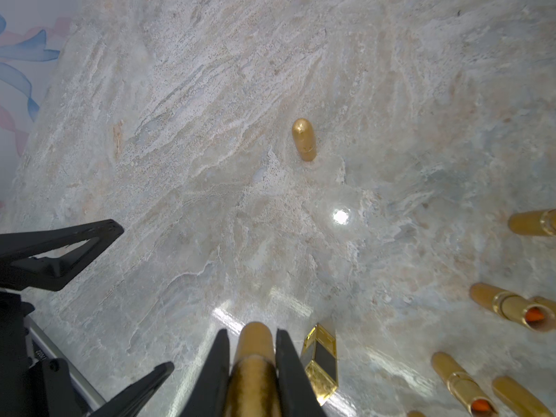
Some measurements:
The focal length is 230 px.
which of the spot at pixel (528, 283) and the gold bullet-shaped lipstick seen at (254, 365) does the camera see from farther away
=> the spot at pixel (528, 283)
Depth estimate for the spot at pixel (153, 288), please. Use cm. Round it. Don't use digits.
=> twenty-nine centimetres
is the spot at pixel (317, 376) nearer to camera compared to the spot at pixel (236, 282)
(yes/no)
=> yes
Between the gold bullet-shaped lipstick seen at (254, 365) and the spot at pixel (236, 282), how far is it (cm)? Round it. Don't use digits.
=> twenty centimetres
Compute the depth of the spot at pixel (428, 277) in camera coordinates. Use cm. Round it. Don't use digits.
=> twenty-three centimetres
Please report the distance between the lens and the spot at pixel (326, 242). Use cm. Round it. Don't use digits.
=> twenty-five centimetres
